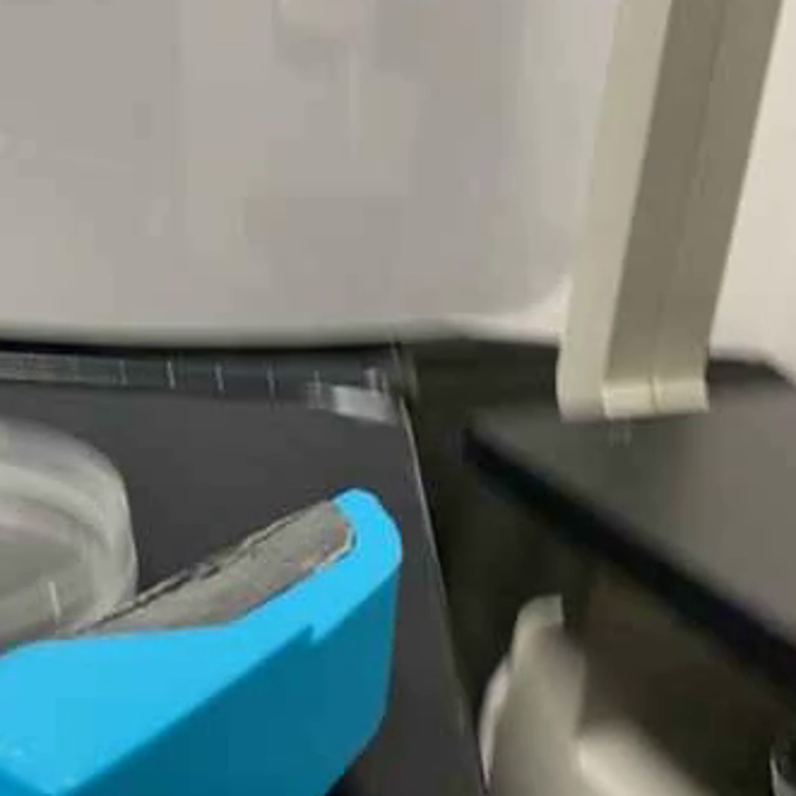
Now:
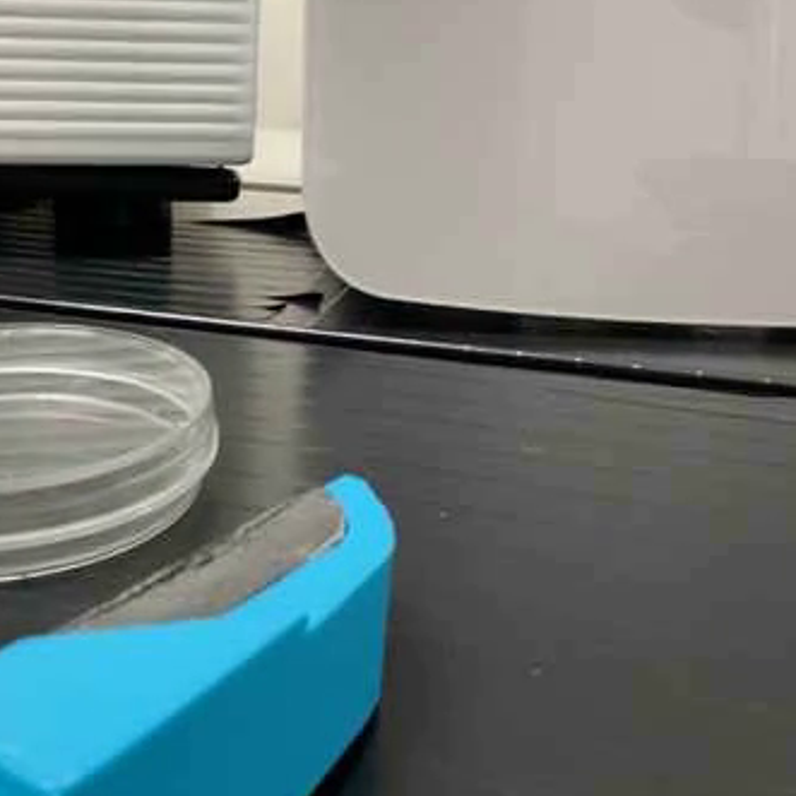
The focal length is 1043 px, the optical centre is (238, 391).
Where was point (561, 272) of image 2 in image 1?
[104, 280]
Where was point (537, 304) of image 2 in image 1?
[87, 309]
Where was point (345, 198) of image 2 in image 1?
out of view
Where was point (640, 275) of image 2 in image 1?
[169, 279]
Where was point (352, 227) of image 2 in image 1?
out of view
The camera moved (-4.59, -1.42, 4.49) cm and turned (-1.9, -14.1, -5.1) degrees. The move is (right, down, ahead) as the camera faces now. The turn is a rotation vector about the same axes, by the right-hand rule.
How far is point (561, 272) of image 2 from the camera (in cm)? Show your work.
Match in image 1: (104, 280)
Lens distortion: small
With the camera's turn undone = (104, 280) rotated by (1.9, 14.1, 5.1) degrees = (374, 245)
Parallax in x = 374 - 561 = -187 px
Pixels from centre = 374 - 238 = 136 px
Depth = (focal length * move right - pixels from centre * move ahead) / parallax = (1043 * (-4.59) - 136 * 4.49) / (-187) = (-4787.37 - 610.64) / (-187) = -5398.01 / (-187) = 28.9 cm
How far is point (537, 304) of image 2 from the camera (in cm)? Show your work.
Match in image 1: (87, 309)
Lens distortion: small
With the camera's turn undone = (87, 309) rotated by (1.9, 14.1, 5.1) degrees = (354, 273)
Parallax in x = 354 - 537 = -183 px
Pixels from centre = 354 - 238 = 116 px
Depth = (focal length * move right - pixels from centre * move ahead) / parallax = (1043 * (-4.59) - 116 * 4.49) / (-183) = (-4787.37 - 520.84) / (-183) = -5308.21 / (-183) = 29.0 cm
